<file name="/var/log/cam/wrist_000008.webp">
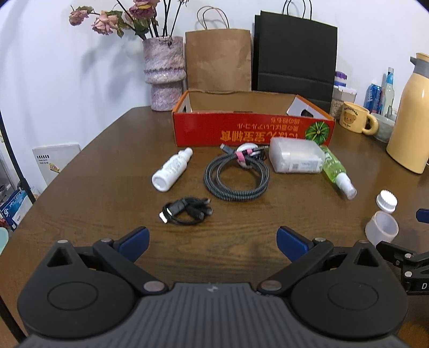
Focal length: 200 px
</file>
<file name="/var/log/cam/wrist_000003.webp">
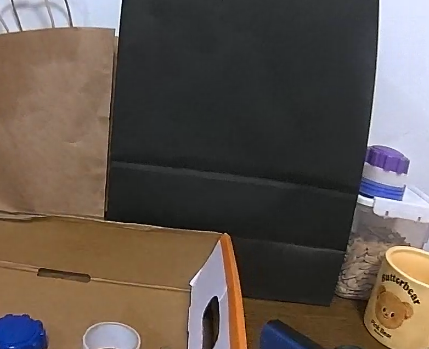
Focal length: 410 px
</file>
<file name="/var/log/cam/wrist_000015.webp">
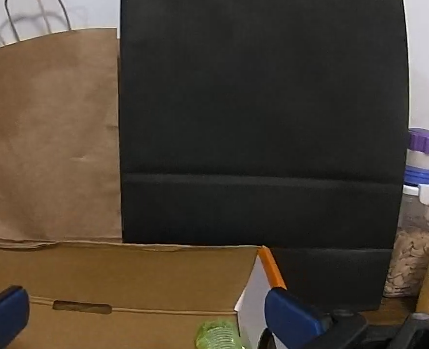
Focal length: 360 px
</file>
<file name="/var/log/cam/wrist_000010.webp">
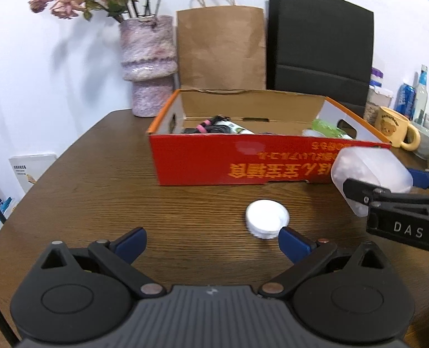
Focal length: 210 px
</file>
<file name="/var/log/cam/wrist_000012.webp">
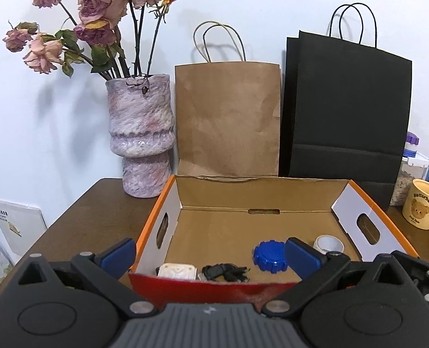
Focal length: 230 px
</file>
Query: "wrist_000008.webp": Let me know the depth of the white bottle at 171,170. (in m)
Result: 0.275 meters
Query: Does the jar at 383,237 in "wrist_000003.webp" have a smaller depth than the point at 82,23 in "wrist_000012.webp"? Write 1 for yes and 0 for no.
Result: 0
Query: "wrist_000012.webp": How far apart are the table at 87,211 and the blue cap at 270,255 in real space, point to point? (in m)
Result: 0.349 meters
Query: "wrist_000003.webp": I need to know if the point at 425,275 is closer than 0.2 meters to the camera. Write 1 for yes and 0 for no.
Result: 0
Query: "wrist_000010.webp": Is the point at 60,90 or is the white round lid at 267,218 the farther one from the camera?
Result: the point at 60,90
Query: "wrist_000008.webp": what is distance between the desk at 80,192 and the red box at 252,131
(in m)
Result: 0.325 meters
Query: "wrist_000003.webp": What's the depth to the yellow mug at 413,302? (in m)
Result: 0.342 meters
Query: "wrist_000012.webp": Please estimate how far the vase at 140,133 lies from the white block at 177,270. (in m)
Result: 0.252 meters
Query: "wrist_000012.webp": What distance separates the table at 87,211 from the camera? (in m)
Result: 0.410 meters
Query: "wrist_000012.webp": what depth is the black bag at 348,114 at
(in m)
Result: 0.359 meters
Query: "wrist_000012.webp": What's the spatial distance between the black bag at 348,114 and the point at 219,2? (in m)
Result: 0.345 meters
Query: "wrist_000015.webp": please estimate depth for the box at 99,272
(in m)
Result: 0.303 meters
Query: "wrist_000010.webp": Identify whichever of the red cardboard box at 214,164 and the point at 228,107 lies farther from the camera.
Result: the point at 228,107
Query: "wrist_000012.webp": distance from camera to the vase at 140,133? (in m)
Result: 0.395 meters
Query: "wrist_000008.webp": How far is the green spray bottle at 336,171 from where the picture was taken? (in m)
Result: 0.277 meters
